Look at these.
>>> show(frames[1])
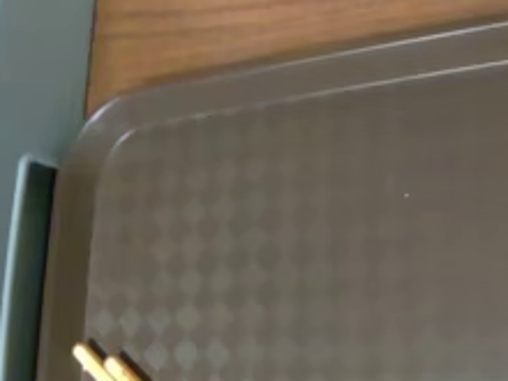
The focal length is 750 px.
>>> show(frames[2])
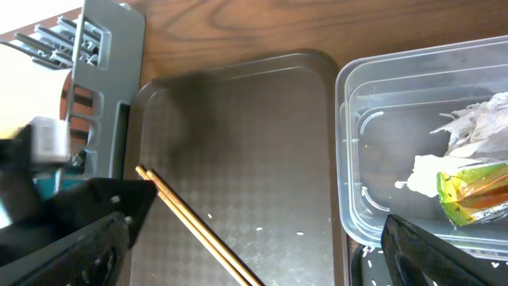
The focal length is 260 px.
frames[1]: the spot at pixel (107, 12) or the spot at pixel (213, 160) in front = spot at pixel (213, 160)
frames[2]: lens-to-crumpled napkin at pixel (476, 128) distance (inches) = 9
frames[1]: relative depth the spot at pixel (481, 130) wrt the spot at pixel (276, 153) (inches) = -2
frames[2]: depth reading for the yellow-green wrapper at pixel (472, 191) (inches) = 8
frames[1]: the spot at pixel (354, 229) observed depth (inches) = 13
